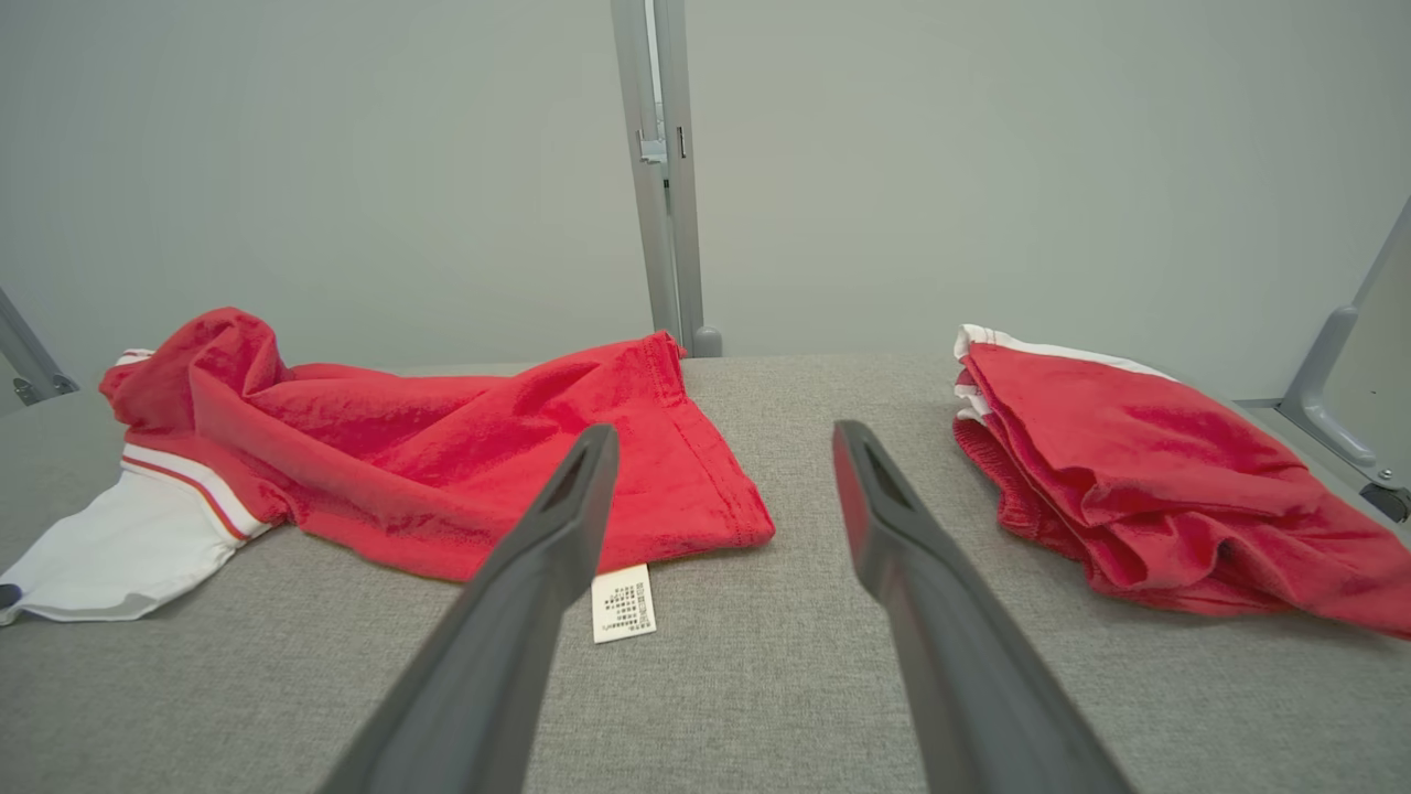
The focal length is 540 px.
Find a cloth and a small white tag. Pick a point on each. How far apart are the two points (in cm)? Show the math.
Cloth: at (1149, 483), depth ≈ 20.6 cm
Small white tag: at (624, 615), depth ≈ 23.2 cm
Gap in the image plane ≈ 21.6 cm
Depth gap = 23.2 - 20.6 = 2.6 cm
Distance = √(gap in the image plane² + depth gap²) = √(21.6² + 2.6²) = 21.8 cm
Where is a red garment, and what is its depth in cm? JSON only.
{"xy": [287, 439], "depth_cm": 27.1}
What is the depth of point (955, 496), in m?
0.284
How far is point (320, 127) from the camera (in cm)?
56.2
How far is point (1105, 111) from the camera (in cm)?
54.9
